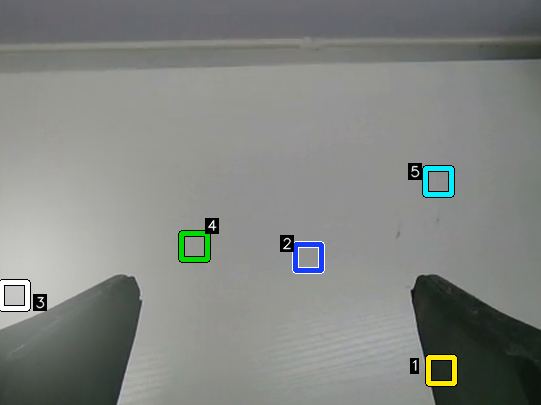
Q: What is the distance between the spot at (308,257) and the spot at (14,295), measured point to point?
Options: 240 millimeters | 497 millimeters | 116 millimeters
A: 240 millimeters
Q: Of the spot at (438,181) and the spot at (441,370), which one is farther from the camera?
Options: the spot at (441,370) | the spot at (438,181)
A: the spot at (438,181)
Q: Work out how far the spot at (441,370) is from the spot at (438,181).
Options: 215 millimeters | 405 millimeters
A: 405 millimeters
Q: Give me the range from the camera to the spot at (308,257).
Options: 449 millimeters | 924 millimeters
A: 449 millimeters
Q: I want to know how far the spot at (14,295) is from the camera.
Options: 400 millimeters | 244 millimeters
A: 400 millimeters
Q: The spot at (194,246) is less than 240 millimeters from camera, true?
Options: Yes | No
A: No
